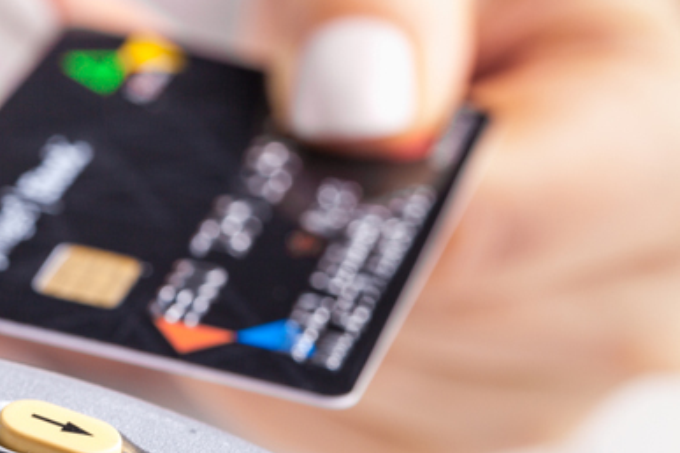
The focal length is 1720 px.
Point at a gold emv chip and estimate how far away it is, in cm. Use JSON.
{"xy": [88, 276], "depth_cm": 19.1}
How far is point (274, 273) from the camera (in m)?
0.193
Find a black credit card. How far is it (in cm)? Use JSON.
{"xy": [174, 225], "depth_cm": 20.0}
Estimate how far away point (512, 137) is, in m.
0.227
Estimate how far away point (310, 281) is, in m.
0.192
